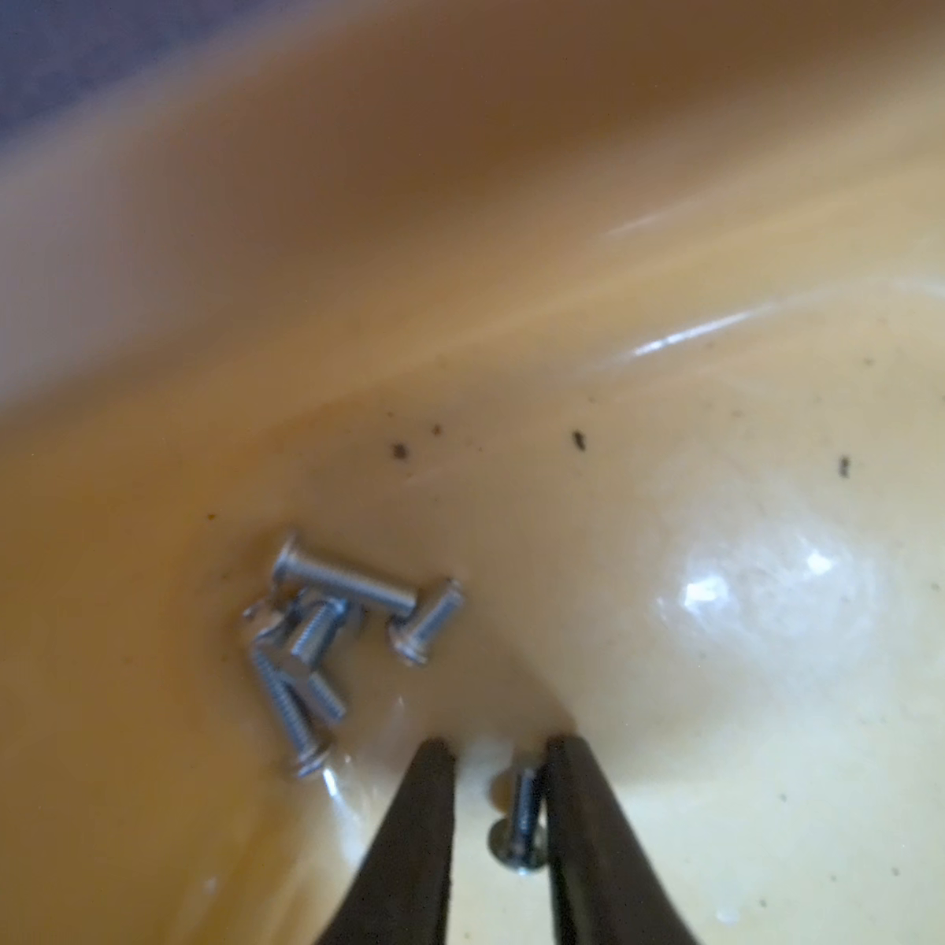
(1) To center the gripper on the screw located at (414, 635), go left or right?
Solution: Left.
